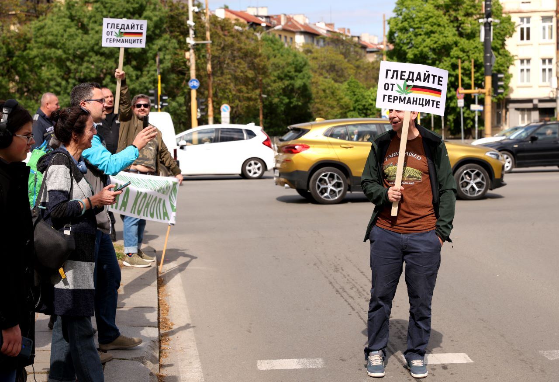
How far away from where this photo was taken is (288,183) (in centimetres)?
1483

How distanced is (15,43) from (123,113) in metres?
35.6

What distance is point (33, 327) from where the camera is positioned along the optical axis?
125 inches

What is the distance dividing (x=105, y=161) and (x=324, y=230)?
23.9ft

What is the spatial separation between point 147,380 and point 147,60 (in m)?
45.4

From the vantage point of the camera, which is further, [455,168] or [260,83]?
[260,83]

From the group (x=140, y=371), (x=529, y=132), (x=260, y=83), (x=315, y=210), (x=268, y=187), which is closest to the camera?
(x=140, y=371)

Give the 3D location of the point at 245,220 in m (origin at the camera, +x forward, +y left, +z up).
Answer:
(12.56, 0.58, -0.51)

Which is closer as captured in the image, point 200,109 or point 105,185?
point 105,185

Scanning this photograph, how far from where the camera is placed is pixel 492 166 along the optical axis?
582 inches

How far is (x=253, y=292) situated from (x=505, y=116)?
220 ft

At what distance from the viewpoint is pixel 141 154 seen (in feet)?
26.4

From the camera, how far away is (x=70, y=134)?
13.3 ft

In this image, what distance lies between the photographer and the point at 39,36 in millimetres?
48906

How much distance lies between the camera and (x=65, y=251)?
142 inches

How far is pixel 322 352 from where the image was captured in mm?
5410

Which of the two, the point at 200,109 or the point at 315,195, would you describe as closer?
the point at 315,195

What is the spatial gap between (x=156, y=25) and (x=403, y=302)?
44.1 meters

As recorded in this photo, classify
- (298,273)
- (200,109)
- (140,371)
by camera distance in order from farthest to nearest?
(200,109) → (298,273) → (140,371)

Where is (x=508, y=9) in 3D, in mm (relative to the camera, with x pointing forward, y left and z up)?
(70125, -21884, 17303)

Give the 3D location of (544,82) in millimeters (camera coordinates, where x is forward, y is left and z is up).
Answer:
(69062, -24875, 10192)

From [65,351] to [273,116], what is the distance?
76.1 metres

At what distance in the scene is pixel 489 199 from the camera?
15125 millimetres
